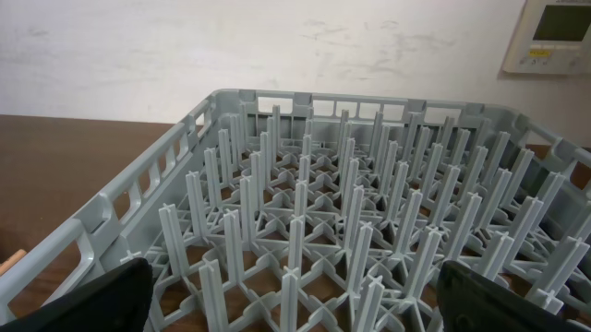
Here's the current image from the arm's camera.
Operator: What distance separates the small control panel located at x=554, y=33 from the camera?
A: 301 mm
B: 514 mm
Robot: B
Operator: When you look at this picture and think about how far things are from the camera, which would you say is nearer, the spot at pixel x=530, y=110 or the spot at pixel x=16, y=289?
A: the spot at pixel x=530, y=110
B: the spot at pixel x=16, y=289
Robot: B
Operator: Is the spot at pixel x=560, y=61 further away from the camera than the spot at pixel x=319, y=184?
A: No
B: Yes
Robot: B
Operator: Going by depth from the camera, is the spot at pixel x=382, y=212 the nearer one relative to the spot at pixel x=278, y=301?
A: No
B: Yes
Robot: A
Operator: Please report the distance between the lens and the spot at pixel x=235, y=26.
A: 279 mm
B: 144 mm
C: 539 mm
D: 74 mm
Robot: C
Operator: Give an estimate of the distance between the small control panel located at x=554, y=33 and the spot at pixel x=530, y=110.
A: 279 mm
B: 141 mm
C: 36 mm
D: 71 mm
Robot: B
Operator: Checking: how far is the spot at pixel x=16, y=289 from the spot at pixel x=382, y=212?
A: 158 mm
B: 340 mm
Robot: B
